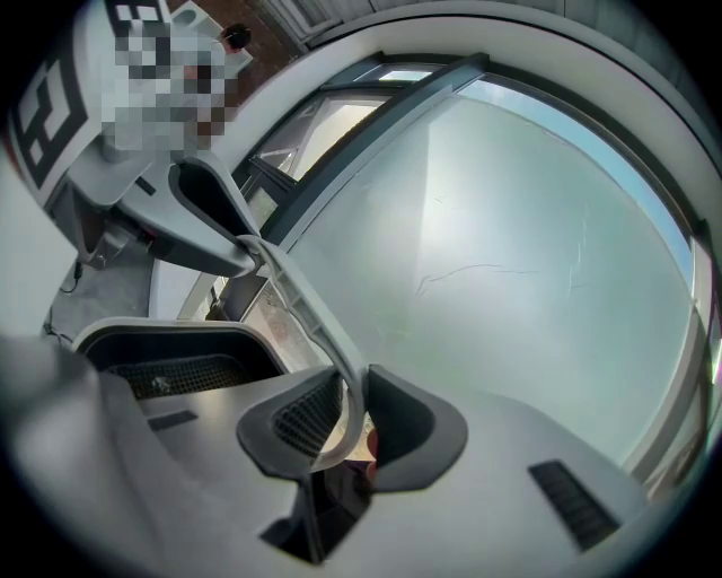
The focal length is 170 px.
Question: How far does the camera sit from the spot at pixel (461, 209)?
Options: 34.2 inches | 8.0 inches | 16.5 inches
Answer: 16.5 inches

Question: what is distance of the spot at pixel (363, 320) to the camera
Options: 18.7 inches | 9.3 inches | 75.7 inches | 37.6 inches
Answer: 18.7 inches

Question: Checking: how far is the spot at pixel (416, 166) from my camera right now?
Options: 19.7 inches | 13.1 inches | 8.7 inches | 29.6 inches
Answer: 19.7 inches

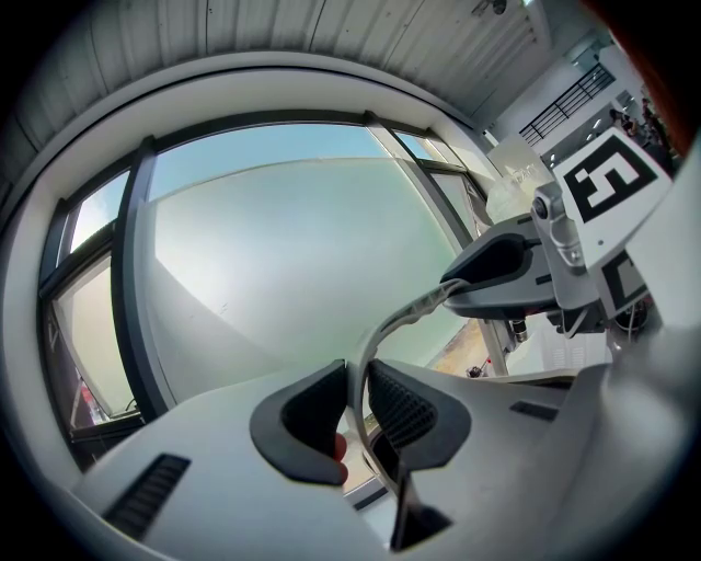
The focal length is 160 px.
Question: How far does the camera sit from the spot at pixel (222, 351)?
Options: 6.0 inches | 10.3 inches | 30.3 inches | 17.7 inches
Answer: 17.7 inches

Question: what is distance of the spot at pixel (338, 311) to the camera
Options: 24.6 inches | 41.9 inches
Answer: 24.6 inches

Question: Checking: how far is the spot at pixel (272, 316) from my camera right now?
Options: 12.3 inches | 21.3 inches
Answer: 21.3 inches

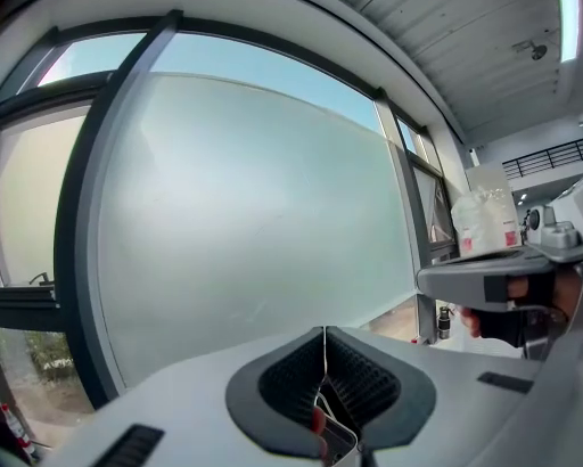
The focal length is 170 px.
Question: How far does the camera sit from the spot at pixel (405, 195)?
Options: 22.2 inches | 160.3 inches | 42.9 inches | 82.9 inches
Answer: 42.9 inches

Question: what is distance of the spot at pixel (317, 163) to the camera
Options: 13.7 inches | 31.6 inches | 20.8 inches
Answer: 31.6 inches

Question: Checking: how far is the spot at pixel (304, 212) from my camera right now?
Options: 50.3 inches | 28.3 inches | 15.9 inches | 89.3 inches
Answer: 28.3 inches

